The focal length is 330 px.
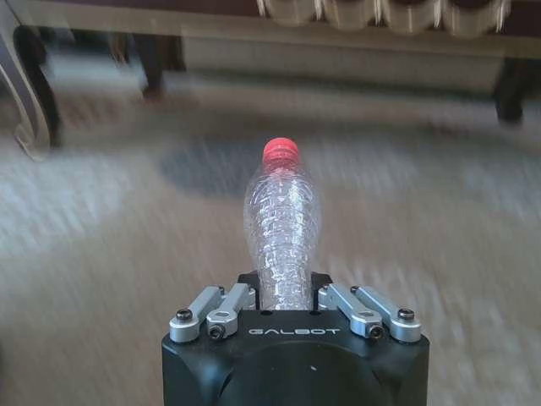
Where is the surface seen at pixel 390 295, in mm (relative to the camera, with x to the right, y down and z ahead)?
(178, 131, 476)

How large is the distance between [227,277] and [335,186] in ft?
1.25

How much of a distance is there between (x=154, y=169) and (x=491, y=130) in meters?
1.23

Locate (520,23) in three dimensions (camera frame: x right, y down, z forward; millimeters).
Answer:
(460, -330, 597)

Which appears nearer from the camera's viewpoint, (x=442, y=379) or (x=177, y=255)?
(x=442, y=379)

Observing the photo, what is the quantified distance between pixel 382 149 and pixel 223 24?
0.60 m

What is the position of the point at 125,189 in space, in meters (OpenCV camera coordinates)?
(-0.299, -0.032, 0.700)

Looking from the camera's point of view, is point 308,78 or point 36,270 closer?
point 36,270

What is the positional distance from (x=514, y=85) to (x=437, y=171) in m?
0.78

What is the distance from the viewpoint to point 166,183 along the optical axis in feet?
2.42

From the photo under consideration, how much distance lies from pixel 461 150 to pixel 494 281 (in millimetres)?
661

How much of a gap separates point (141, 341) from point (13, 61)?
0.70 metres

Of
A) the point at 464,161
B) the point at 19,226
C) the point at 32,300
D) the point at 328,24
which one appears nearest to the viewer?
the point at 32,300

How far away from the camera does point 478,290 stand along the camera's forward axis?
49.2cm

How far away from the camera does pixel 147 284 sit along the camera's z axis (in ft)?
1.53

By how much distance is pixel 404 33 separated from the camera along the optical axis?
0.62m

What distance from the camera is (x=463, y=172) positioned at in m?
0.88

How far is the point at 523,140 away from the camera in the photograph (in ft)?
3.82

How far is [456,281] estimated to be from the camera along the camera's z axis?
508mm

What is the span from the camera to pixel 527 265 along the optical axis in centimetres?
55.1

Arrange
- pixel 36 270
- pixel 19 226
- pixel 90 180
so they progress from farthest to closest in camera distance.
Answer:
pixel 90 180 → pixel 19 226 → pixel 36 270

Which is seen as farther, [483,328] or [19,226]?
[19,226]

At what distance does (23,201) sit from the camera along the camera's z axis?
2.085ft
